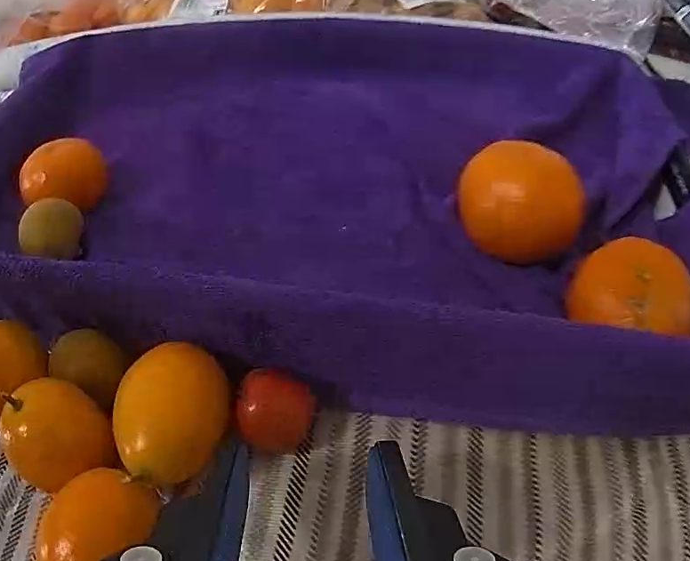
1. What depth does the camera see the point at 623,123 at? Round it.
0.22m
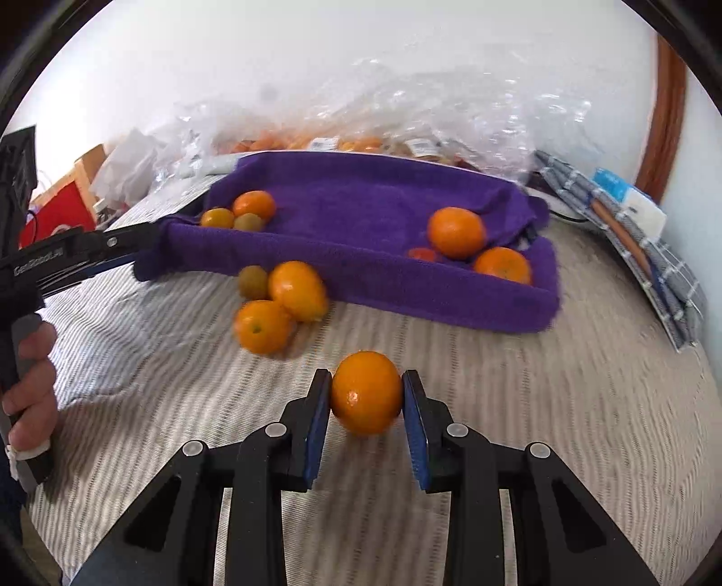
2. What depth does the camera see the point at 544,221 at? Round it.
0.26m
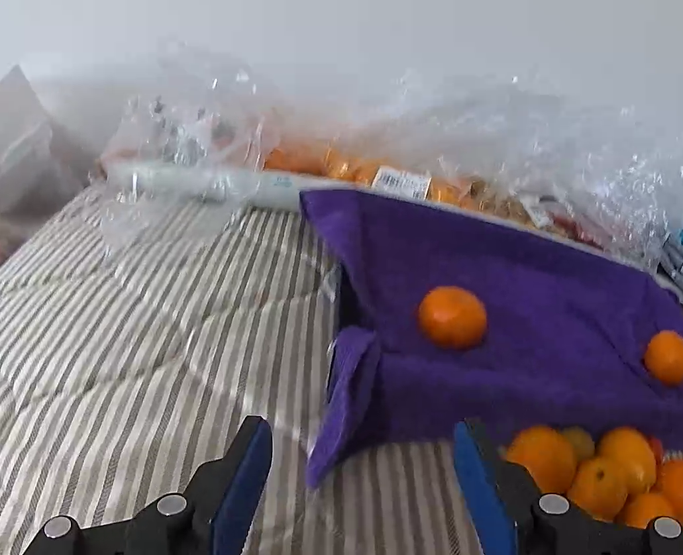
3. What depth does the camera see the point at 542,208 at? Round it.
0.42m
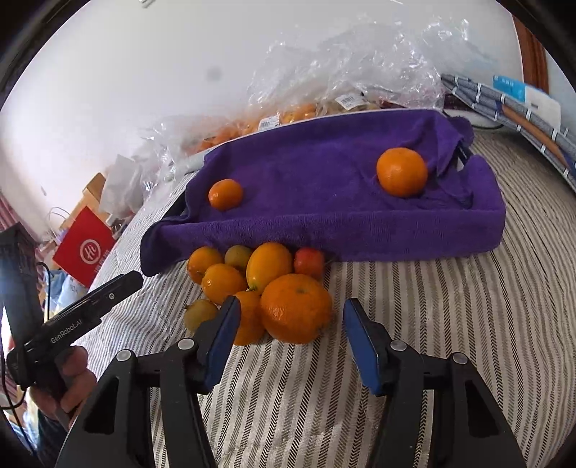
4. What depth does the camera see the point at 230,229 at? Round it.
0.17m
